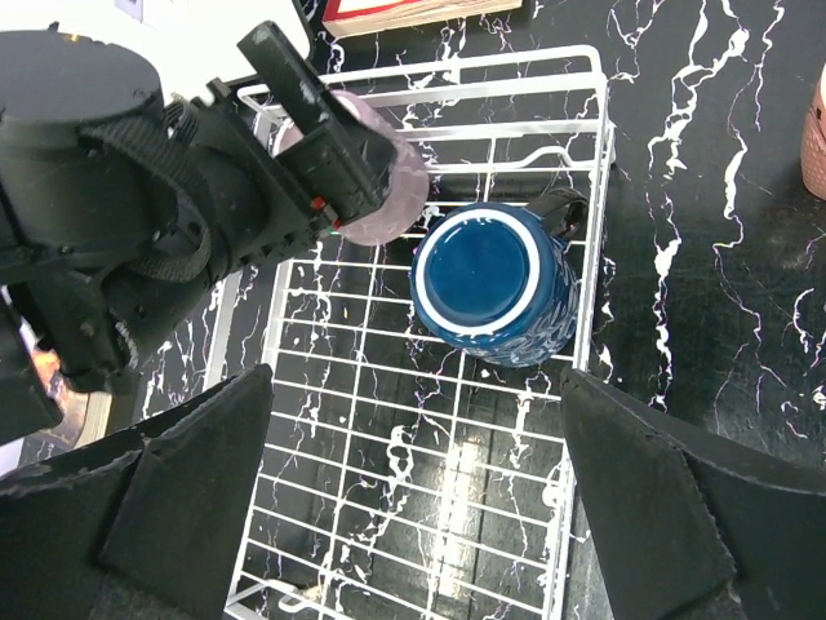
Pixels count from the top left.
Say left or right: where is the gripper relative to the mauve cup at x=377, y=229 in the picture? Right.
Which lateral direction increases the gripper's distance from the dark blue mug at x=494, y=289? Left.
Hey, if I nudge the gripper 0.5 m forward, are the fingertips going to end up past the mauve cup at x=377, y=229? Yes.
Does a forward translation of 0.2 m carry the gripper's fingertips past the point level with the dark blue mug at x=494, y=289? Yes.
